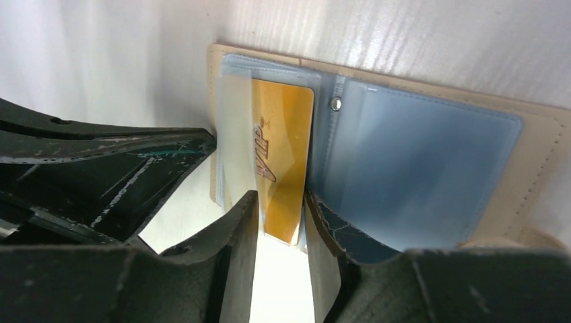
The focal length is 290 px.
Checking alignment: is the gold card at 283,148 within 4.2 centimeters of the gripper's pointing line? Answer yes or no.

yes

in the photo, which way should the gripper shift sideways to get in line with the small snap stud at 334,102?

right

